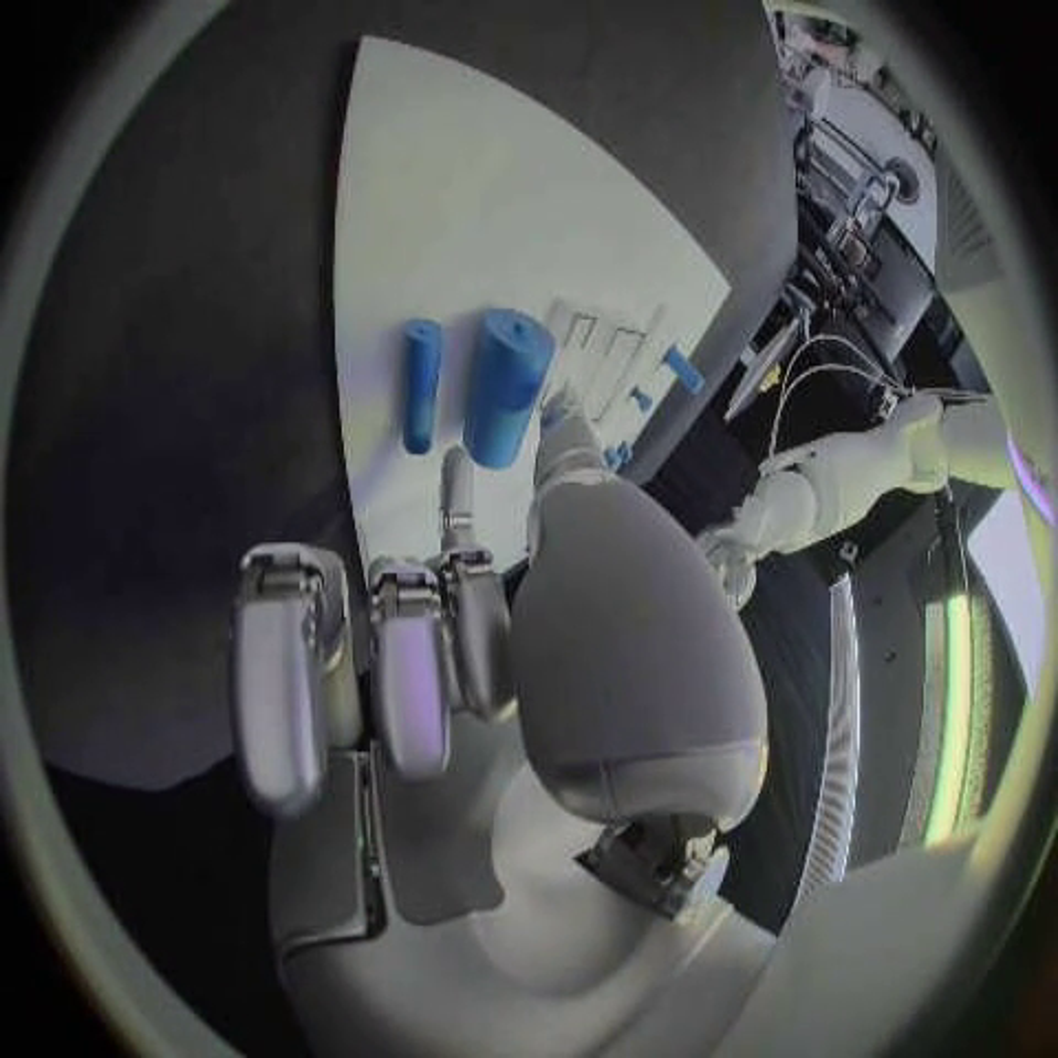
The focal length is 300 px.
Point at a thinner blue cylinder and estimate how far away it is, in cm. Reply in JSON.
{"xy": [419, 382], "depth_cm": 10.4}
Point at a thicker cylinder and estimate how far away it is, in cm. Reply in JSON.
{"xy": [505, 386], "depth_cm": 12.0}
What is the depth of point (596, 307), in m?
0.162
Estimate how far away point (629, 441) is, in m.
0.392
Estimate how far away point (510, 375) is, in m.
0.116
